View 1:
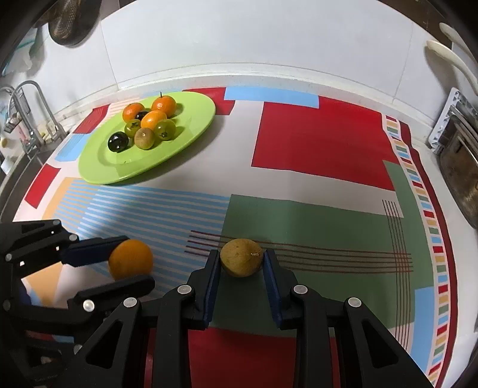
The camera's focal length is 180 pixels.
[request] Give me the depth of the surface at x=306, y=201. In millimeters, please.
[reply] 156 millimetres
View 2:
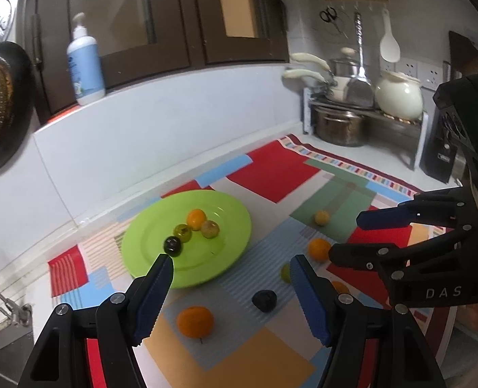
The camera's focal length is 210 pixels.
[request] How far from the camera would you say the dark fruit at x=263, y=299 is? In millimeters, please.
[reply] 206 millimetres
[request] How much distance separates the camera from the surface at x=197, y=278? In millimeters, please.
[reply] 242 millimetres
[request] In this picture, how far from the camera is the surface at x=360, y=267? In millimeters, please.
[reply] 116 millimetres
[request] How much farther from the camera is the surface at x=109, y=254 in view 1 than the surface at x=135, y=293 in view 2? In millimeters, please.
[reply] 30 millimetres
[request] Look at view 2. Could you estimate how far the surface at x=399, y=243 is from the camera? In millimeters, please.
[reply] 259 millimetres
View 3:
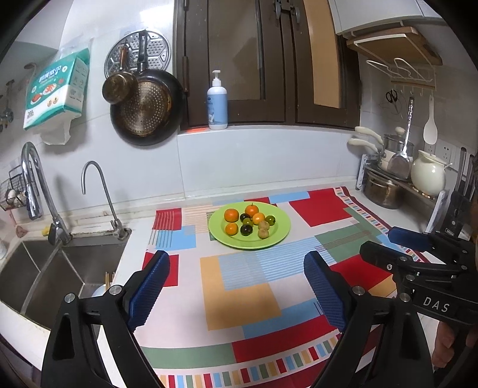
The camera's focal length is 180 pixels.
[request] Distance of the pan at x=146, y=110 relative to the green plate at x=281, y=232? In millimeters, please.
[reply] 473 millimetres
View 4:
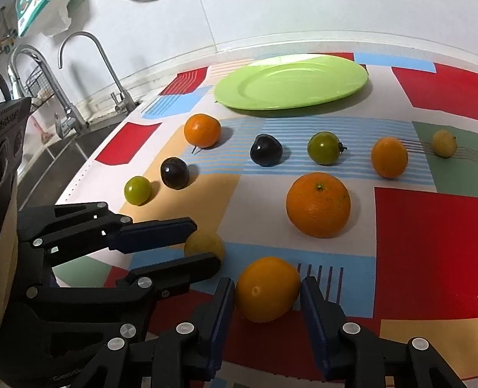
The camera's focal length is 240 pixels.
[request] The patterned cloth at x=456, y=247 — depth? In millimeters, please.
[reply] 106 millimetres
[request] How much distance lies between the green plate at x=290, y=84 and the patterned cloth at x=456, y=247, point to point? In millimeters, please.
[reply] 289 millimetres
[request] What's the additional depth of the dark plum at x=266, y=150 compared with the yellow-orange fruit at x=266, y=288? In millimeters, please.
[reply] 90 millimetres
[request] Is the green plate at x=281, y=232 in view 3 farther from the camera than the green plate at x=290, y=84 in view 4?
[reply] Yes
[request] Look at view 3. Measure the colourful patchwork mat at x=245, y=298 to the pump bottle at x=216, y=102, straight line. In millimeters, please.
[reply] 494 millimetres
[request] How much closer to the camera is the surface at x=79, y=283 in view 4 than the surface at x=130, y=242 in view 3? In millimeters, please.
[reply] 262 millimetres
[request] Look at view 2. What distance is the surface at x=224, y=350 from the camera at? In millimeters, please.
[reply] 177 millimetres
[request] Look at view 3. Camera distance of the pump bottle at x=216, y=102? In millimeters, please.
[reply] 469 millimetres
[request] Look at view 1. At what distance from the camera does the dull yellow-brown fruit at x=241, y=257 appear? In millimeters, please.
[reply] 106 millimetres
